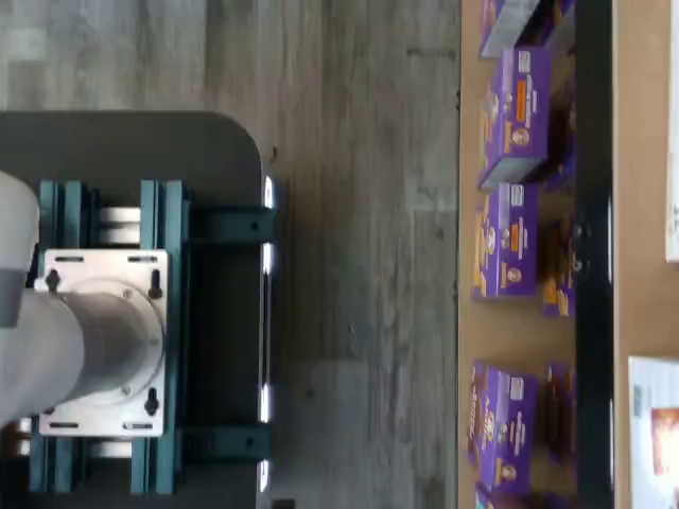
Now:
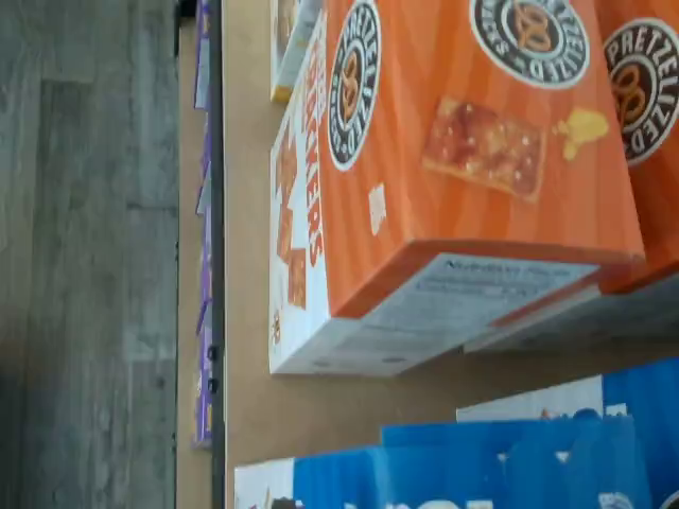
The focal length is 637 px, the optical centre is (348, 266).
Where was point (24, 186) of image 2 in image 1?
[312, 36]
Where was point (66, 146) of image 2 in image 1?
out of view
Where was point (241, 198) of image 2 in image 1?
[634, 55]
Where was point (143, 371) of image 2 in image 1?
[424, 221]
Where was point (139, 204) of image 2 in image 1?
[418, 49]
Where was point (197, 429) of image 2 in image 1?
[487, 284]
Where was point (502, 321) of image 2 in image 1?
out of view
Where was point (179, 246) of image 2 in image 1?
[461, 94]
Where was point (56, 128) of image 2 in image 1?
out of view
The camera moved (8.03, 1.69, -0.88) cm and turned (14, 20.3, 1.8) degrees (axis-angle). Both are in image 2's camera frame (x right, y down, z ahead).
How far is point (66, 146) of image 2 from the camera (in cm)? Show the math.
In image 1: out of view, so can't triangulate
Depth ≈ 109.4 cm
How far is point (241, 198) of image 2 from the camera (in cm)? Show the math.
In image 1: (634, 55)
Lens distortion: small
With the camera's turn undone = (634, 55) rotated by (-14, -20.3, -1.8) degrees = (380, 225)
Parallax in x = 380 − 241 = 139 px
Pixels from centre = 380 − 348 = 32 px
Depth = (focal length × move right − pixels from centre × move ahead) / parallax = (637 × 8.03 − 32 × (-0.88)) / 139 = (5115.11 − (-28.16)) / 139 = 5143.27 / 139 = 37.0 cm
